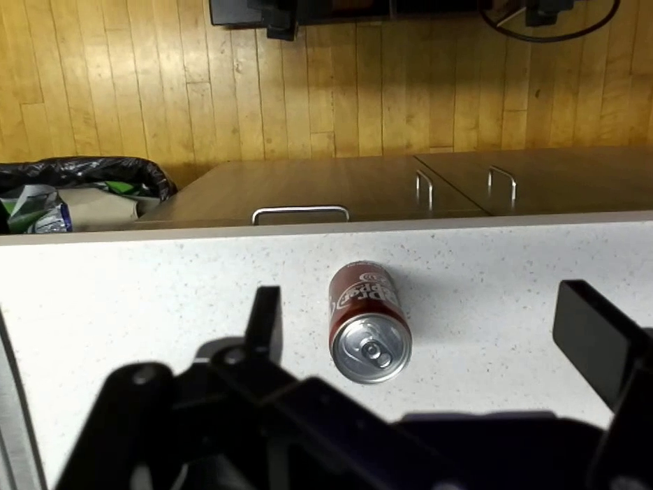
Operator: Grasp planning: width of the can at pixel (369, 341)?
a) 1.5 centimetres b) 2.8 centimetres c) 0.8 centimetres d) 5.1 centimetres
Robot: d) 5.1 centimetres
Operator: Depth estimate for the can at pixel (369, 341), please.
a) 61.1 centimetres b) 33.4 centimetres
Robot: b) 33.4 centimetres
